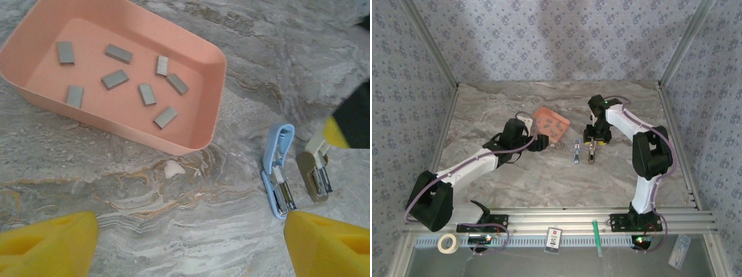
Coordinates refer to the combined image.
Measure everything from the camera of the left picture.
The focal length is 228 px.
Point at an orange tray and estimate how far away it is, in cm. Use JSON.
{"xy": [214, 109], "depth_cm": 22.9}
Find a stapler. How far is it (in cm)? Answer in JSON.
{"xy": [276, 173], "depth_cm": 26.1}
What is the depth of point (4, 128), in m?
0.189
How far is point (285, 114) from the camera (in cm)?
32.4
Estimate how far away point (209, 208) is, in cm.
23.4
